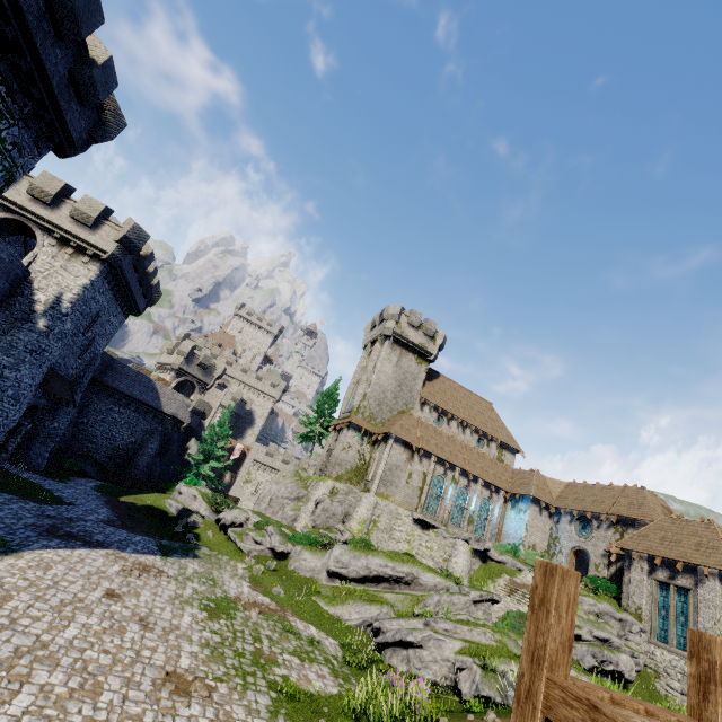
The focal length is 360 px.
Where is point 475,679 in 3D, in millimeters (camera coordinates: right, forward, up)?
(4012, 12648, -11166)

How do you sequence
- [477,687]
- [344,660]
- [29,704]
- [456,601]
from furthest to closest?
1. [456,601]
2. [344,660]
3. [477,687]
4. [29,704]

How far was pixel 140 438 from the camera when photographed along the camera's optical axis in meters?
38.8

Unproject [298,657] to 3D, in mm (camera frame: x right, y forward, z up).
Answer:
(-2131, 12289, -10081)

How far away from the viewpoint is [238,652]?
10922 millimetres

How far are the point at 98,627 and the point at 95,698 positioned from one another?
2.90 m

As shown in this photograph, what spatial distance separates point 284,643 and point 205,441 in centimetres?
3140

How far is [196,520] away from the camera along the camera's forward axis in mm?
27094

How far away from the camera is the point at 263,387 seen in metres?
68.5

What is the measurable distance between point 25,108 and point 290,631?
21.6m

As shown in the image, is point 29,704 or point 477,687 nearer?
point 29,704

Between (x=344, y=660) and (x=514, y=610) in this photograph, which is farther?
(x=514, y=610)

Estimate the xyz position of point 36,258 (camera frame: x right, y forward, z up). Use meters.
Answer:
(-20.12, 22.39, 6.33)

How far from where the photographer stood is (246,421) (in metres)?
66.2

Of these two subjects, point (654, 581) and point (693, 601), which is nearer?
point (693, 601)

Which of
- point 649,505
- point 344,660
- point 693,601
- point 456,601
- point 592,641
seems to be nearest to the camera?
point 344,660

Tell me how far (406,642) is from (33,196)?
3222 centimetres

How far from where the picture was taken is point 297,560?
22.2 meters

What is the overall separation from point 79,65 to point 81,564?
17.9 m

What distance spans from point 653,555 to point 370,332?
32.6 m

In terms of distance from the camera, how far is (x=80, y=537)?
610 inches

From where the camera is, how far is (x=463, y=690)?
42.1 ft

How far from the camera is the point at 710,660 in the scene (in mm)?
4773
